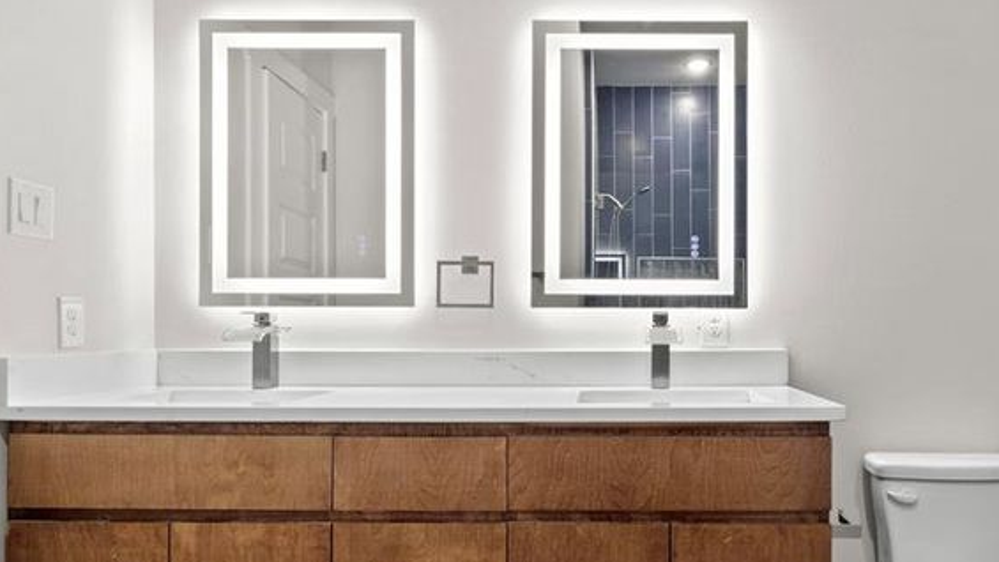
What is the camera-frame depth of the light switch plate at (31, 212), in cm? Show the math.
Opposite edges: (30, 180), (30, 238)
Actual size across the view ~ 11.5 cm
Size in the image = 238 - 180 = 58 px
Focal length ~ 830 px
Depth = focal length * actual size / size in the image = 830 * 11.5 / 58 = 164.6 cm
